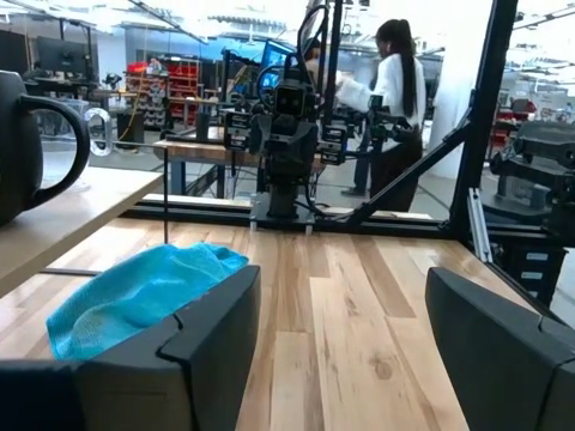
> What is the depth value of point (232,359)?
Point (232,359) sits about 7.9 cm away.
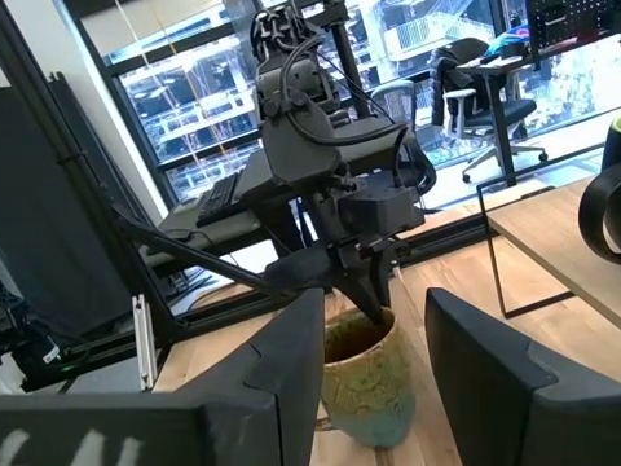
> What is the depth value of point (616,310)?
Point (616,310) sits about 26.6 cm away.
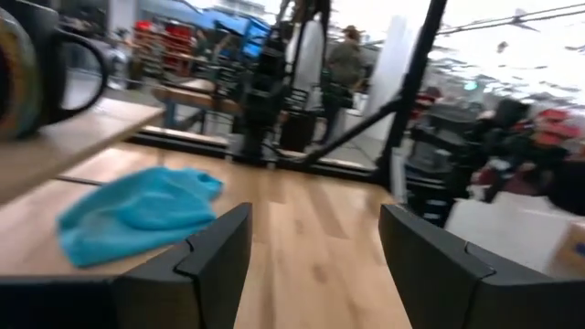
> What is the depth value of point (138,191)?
Point (138,191) sits about 43.5 cm away.
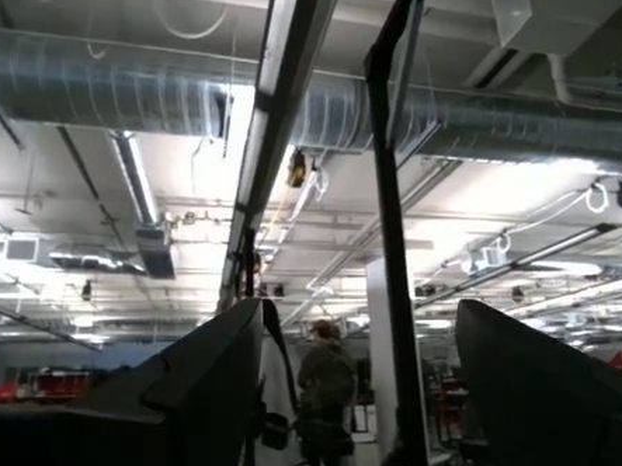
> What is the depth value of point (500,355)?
Point (500,355) sits about 8.1 cm away.
